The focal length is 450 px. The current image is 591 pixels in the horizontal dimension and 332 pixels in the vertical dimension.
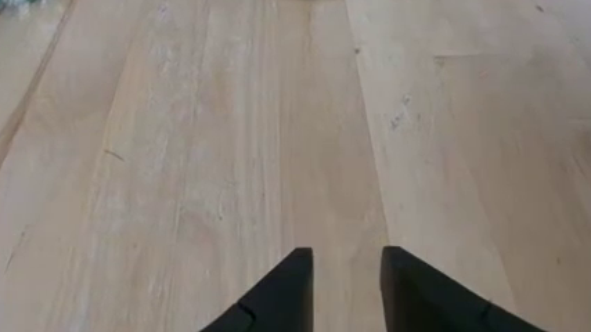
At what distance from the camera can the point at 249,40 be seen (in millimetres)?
291

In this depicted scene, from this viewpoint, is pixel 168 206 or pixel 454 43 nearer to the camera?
pixel 168 206

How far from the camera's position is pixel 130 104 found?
0.834 feet

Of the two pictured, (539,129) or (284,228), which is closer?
(284,228)

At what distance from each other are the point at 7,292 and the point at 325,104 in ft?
0.58

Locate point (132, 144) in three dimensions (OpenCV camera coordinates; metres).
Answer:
(-0.085, -0.011, 0.235)

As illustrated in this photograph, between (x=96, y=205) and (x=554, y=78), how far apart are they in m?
0.26

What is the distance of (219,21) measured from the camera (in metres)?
0.30

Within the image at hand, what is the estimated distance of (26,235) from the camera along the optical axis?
0.20 meters

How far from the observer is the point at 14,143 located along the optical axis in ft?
0.78

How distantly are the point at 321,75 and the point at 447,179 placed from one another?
0.322 ft

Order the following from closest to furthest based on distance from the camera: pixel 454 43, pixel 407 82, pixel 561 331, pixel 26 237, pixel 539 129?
pixel 561 331, pixel 26 237, pixel 539 129, pixel 407 82, pixel 454 43

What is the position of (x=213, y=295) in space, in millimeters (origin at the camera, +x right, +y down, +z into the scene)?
(-33, 53, 180)

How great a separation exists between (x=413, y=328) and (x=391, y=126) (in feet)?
0.56

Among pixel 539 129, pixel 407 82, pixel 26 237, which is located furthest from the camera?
pixel 407 82

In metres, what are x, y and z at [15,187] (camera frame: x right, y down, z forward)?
(-0.135, 0.011, 0.218)

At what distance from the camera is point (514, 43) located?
0.29 metres

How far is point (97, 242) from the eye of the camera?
197 mm

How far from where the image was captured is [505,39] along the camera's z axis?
0.952 feet

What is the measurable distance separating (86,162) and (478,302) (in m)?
0.21

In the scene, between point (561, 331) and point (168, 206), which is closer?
point (561, 331)

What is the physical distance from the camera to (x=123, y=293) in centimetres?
18.1

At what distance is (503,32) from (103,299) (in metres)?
0.28
